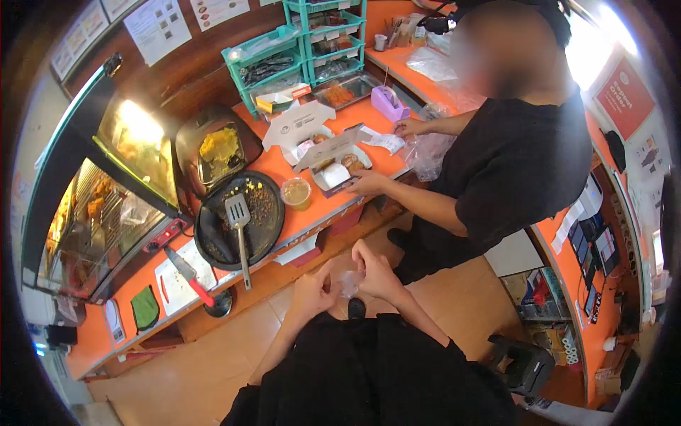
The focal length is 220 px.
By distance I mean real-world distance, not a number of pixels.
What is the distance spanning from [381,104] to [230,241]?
2.581 ft

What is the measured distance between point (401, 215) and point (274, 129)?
2.977 ft

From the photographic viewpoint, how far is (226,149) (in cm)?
79.0

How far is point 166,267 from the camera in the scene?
2.070ft

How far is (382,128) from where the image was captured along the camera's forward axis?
84.2 cm

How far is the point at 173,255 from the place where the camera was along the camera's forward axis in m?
0.652

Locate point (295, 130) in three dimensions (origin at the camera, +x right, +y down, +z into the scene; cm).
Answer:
(-17.7, -32.3, 72.2)

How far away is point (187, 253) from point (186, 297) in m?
0.162

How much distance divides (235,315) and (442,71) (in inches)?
71.18

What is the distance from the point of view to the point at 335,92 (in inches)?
34.48

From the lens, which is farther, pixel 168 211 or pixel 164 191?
pixel 168 211

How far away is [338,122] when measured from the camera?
0.842 m

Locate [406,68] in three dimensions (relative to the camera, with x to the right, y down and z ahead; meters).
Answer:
(0.387, -0.954, 1.091)

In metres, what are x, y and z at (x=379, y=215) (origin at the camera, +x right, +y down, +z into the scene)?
(0.234, -0.034, 1.455)

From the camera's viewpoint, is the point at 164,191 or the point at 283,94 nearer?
the point at 164,191

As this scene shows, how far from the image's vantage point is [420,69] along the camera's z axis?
83.9 cm

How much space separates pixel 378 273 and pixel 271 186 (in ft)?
1.564

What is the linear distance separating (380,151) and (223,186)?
1.960ft

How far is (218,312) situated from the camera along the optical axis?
3.720 ft

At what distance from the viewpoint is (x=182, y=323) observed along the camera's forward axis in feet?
3.407
